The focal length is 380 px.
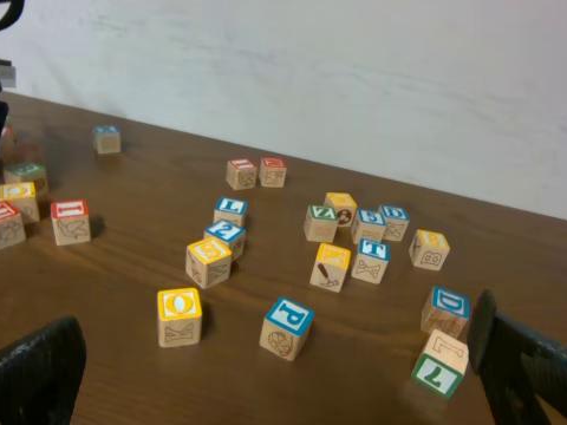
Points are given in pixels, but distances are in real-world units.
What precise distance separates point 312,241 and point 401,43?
30.4 centimetres

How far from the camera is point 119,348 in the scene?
0.889 feet

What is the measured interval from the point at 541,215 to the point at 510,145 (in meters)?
0.128

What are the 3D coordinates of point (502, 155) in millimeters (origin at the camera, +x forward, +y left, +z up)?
(571, -323, 85)

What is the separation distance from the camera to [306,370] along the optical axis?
286mm

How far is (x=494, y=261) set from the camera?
46.6 centimetres

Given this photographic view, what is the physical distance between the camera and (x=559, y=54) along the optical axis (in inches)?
19.50

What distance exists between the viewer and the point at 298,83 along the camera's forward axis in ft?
1.868

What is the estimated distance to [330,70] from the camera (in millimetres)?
553

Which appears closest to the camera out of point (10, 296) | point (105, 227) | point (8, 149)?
point (10, 296)

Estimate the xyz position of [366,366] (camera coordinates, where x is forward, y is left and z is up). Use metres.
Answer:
(0.298, -0.064, -0.120)

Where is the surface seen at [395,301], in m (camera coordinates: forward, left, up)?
(0.370, -0.107, -0.086)

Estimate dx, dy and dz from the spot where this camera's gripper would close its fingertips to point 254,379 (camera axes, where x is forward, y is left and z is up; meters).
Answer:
(0.176, 0.018, -0.084)

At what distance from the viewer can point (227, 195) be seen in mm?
483

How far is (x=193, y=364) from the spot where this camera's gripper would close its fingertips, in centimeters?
20.1

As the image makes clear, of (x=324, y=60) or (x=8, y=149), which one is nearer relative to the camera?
(x=8, y=149)

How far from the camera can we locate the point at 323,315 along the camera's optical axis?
0.337 metres

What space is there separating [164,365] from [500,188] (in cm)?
55.1

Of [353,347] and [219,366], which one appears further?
[353,347]

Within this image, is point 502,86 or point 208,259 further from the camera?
point 502,86

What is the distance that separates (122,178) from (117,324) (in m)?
0.235

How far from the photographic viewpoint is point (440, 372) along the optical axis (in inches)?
11.21

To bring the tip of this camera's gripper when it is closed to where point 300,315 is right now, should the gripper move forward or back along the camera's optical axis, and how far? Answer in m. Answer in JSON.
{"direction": "forward", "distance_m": 0.191}

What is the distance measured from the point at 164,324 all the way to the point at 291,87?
1.374 feet

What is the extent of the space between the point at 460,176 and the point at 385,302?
32.3cm

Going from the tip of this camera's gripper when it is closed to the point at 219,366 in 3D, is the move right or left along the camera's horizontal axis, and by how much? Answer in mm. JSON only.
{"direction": "left", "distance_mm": 44}

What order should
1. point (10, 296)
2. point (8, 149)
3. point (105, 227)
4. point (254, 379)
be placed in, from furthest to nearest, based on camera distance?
1. point (8, 149)
2. point (105, 227)
3. point (10, 296)
4. point (254, 379)
